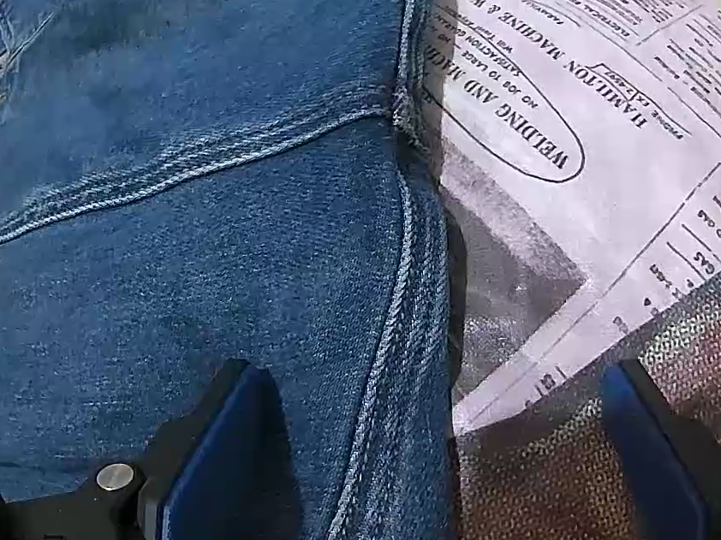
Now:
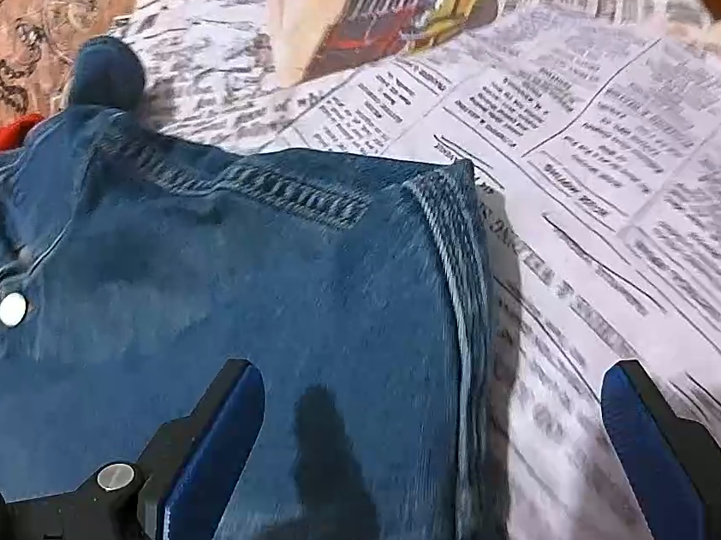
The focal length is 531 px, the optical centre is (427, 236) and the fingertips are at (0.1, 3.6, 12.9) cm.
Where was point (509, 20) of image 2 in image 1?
out of view
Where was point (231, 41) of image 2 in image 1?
out of view
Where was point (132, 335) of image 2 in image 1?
[103, 87]
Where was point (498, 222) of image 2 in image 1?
out of view
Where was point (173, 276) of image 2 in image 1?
[152, 32]
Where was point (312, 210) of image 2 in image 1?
out of view
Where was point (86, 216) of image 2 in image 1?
out of view
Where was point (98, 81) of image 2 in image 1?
out of view
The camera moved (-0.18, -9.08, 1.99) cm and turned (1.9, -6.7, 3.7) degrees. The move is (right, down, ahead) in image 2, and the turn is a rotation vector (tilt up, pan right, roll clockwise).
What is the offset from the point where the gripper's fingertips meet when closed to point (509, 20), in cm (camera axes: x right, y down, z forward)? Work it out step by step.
In image 1: out of view, so can't triangulate
Depth by eye ≈ 25.7 cm
Right of the camera ≈ 4.2 cm
Down from the camera ≈ -11.2 cm
From the fingertips = (right, down, depth) - fingertips = (4.2, -11.2, 25.7) - (0.1, 3.6, 12.9) = (4.1, -14.8, 12.8) cm
Is that point where the fingertips would close? no
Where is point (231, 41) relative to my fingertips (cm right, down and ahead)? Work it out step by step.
In image 1: out of view, so can't triangulate
Depth by eye ≈ 28.2 cm
Right of the camera ≈ -11.5 cm
Down from the camera ≈ -11.4 cm
From the fingertips = (right, down, depth) - fingertips = (-11.5, -11.4, 28.2) - (0.1, 3.6, 12.9) = (-11.6, -15.0, 15.3) cm
Is that point where the fingertips would close? no
